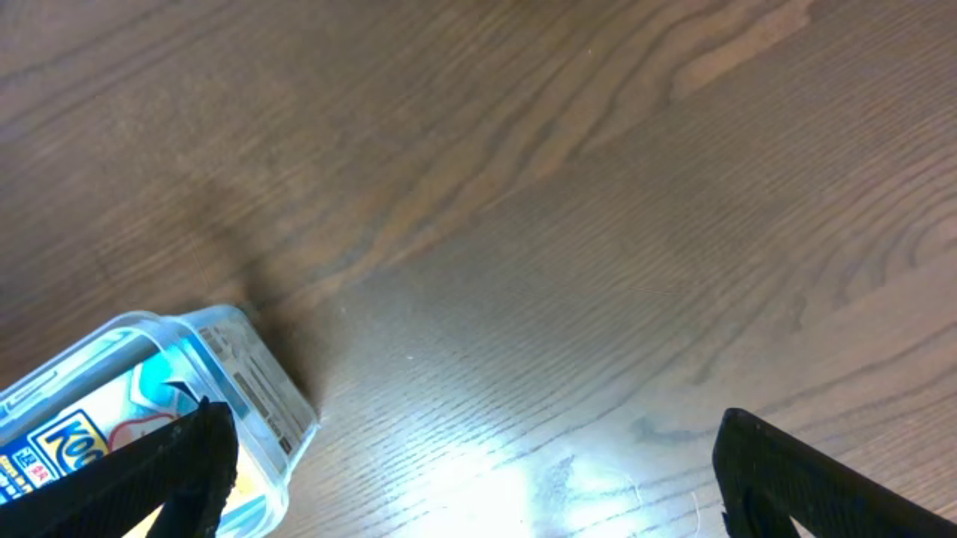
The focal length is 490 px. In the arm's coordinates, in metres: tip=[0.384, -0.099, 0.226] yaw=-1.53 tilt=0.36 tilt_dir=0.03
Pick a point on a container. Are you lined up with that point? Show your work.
Container: pixel (135, 375)
Going straight down, the gripper lands at: (474, 296)
Offset right in the picture ≈ -0.214 m
Offset up in the picture ≈ -0.048 m
Picture right, in the arm's axes = (cos(yaw), sin(yaw)) = (cos(-1.53), sin(-1.53)) = (0.041, -0.999)
Picture up, in the arm's axes = (-sin(yaw), cos(yaw)) = (0.999, 0.041)
Move = offset right × picture right + offset up × picture up = -0.214 × (0.041, -0.999) + (-0.048) × (0.999, 0.041) = (-0.057, 0.212) m
Goal = tip + move = (0.384, -0.099) + (-0.057, 0.212) = (0.327, 0.113) m
Distance to move = √((-0.057)² + 0.212²) = 0.220 m
Lined up (within 0.02 m)? 0.220 ≥ 0.02, so no
